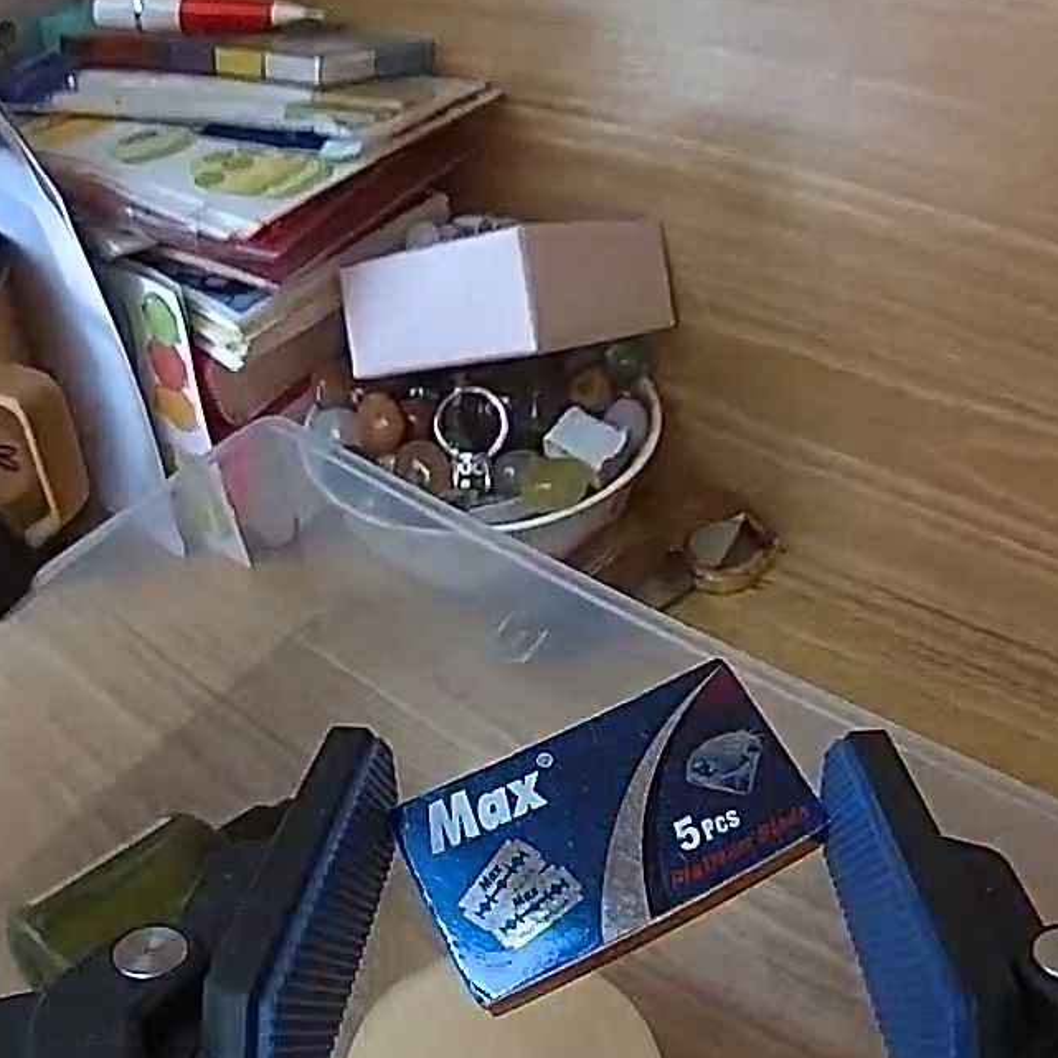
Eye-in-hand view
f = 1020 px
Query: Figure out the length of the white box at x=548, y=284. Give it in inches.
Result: 4 inches
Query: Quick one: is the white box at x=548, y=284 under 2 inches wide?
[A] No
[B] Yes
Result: [B]
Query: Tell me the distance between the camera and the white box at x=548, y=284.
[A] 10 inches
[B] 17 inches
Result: [A]
